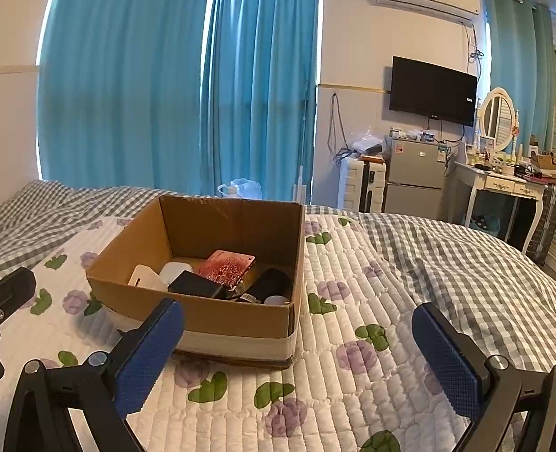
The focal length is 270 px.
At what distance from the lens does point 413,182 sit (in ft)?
5.379

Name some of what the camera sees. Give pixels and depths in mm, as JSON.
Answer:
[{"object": "white floral quilt", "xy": [344, 390], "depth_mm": 222}]

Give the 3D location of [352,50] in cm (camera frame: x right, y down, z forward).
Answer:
(54.9, -135.6, 174.6)

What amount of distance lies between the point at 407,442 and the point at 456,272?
0.922 ft

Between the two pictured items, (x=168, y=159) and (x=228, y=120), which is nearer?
(x=168, y=159)

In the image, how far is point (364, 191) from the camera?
1.698 meters

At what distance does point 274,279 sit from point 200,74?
6.942 ft

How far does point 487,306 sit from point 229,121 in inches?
89.18

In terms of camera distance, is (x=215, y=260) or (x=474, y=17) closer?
(x=215, y=260)

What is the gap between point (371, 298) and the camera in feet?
1.080

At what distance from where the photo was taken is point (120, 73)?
1.097 meters

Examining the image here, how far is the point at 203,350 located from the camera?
257mm

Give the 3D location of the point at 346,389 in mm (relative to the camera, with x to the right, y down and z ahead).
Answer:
(62, 156, 222)

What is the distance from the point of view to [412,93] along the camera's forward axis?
1.691 m

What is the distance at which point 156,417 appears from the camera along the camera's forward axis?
20.3 centimetres

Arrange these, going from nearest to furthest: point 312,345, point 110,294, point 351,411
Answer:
point 351,411 < point 110,294 < point 312,345

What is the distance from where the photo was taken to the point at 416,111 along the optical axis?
1.739 meters

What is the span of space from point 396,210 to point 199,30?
6.693 ft
